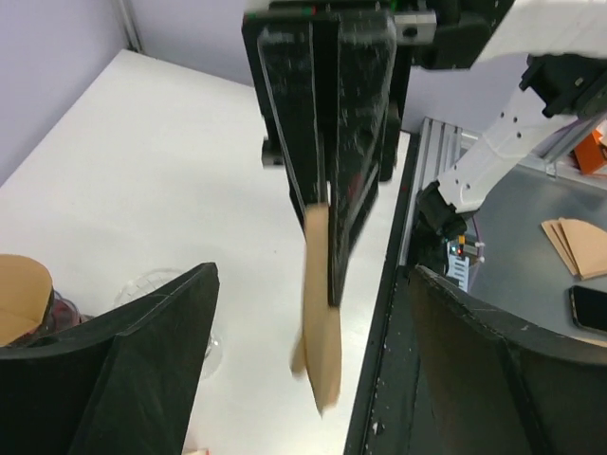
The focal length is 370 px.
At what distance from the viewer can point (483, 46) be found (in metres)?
0.238

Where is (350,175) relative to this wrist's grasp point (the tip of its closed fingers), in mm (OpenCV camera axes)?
(17, -42, 12)

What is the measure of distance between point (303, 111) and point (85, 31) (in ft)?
2.779

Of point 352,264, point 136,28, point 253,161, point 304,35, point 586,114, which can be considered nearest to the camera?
point 304,35

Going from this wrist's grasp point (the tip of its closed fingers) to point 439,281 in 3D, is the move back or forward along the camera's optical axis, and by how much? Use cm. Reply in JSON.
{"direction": "back", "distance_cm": 2.6}

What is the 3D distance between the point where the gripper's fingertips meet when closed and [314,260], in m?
0.020

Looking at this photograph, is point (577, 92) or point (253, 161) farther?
point (253, 161)

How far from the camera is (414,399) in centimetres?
56.8

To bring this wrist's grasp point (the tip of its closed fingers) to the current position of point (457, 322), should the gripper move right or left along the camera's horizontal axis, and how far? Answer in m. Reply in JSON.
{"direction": "right", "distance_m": 0.039}

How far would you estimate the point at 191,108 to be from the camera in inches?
31.86

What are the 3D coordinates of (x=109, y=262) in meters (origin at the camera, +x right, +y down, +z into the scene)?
(-0.336, 0.058, 0.623)

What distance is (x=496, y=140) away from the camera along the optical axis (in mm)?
478

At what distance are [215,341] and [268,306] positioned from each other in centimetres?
10.0

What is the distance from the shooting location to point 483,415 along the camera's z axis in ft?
0.273

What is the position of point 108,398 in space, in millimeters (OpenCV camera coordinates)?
(-39, 34, 72)

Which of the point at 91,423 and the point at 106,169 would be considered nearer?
the point at 91,423

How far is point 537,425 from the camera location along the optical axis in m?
0.064

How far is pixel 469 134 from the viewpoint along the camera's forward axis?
33.63 inches

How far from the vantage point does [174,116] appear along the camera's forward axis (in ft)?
2.607

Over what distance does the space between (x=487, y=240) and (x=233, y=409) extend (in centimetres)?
55.2

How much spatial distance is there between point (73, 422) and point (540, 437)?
0.083 meters

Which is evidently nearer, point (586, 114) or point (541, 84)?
point (586, 114)

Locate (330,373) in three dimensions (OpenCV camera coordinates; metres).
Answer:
(0.012, 0.076, 0.192)

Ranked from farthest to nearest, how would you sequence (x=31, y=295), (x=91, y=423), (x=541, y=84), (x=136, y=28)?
(x=136, y=28) → (x=541, y=84) → (x=31, y=295) → (x=91, y=423)

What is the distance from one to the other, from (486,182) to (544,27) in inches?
10.50

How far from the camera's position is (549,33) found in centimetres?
28.8

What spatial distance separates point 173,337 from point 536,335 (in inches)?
3.60
